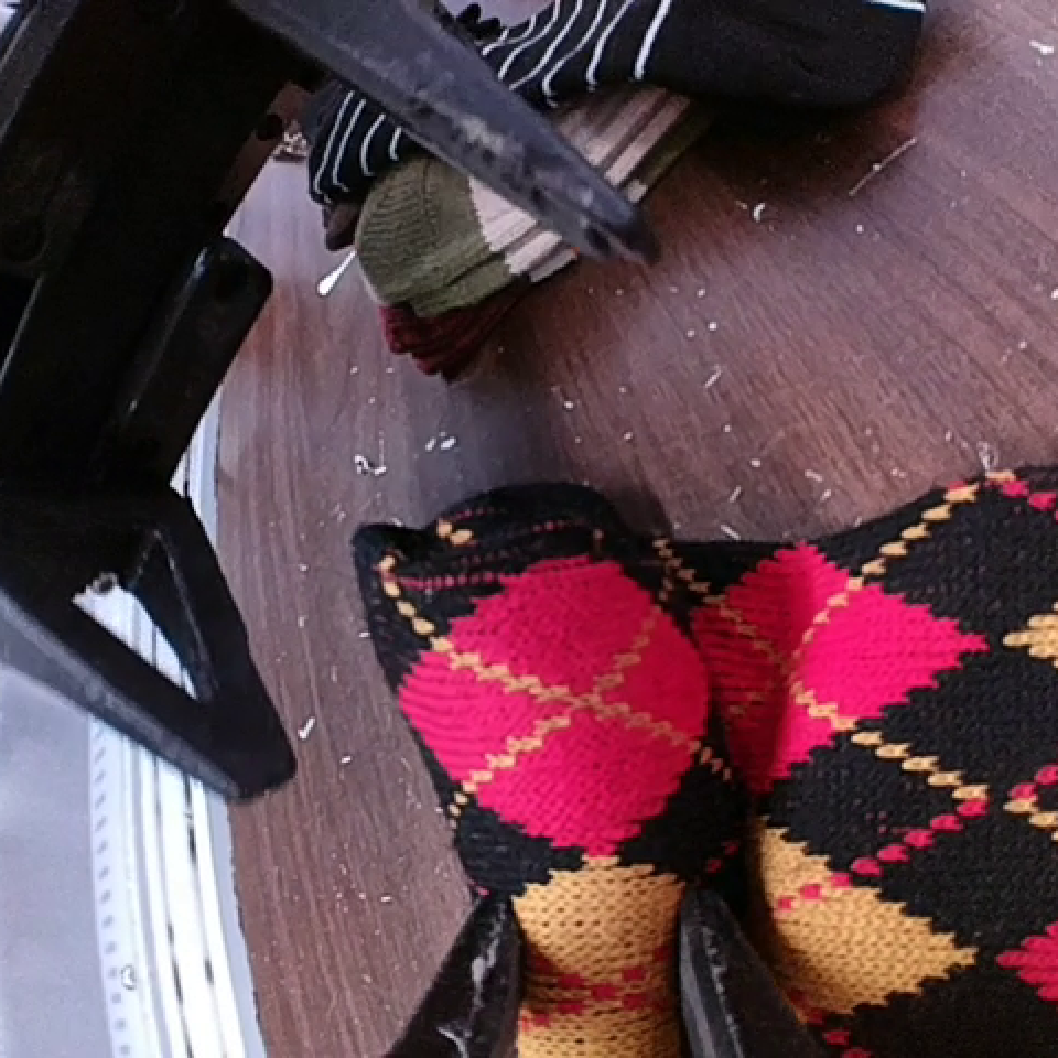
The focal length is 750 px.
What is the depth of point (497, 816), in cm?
8.3
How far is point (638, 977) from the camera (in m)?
0.08
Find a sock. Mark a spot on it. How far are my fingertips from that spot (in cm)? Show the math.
Where the fingertips would meet: at (601, 926), depth ≈ 9.2 cm
Sock: at (538, 655), depth ≈ 8.4 cm
Forward = object depth - fingertip depth = 8.4 - 9.2 = -0.8 cm
Right of the fingertips ≈ -0.7 cm
Down from the fingertips ≈ -4.0 cm
Total distance = sqrt(forward^2 + right^2 + down^2) = sqrt((-0.8)^2 + (-0.7)^2 + (-4.0)^2) = 4.1 cm
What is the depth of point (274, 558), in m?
0.22
